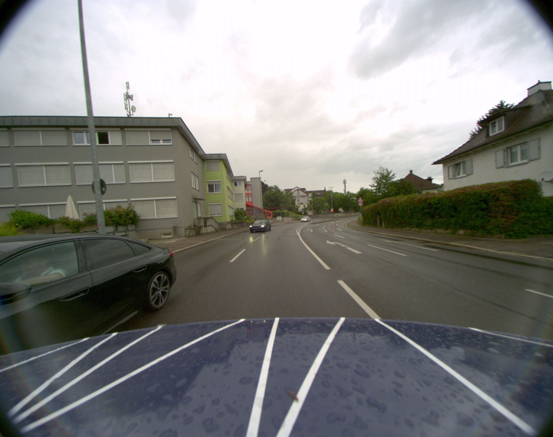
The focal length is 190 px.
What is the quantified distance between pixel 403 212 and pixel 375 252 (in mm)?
8904

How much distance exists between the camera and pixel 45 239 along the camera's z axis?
1210 centimetres

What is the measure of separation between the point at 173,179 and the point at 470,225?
2080 centimetres

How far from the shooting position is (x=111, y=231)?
13696 millimetres

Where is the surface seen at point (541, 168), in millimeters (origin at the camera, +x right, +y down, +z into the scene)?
(16049, -3147, 11797)

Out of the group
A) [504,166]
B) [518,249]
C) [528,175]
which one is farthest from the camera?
[504,166]

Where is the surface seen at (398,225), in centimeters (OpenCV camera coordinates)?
(1047, 37, 1683)

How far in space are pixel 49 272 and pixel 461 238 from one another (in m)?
15.4

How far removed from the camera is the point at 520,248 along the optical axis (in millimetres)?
7666

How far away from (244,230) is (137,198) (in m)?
13.0

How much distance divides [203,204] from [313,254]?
20.1 m

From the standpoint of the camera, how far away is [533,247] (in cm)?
757

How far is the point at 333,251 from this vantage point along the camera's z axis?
9.38m

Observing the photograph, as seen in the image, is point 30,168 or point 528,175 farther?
point 30,168

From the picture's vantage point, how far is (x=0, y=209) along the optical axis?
1541cm

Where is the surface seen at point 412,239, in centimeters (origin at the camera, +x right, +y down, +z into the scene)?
(814, 116, 1172)

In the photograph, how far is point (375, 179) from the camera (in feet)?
97.2

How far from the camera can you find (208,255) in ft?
30.2

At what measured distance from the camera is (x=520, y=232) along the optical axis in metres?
8.53

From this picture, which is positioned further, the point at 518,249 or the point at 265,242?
the point at 265,242

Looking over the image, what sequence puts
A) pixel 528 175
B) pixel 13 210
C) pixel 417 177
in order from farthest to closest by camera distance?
pixel 417 177
pixel 13 210
pixel 528 175

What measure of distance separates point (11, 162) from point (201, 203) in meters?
14.8
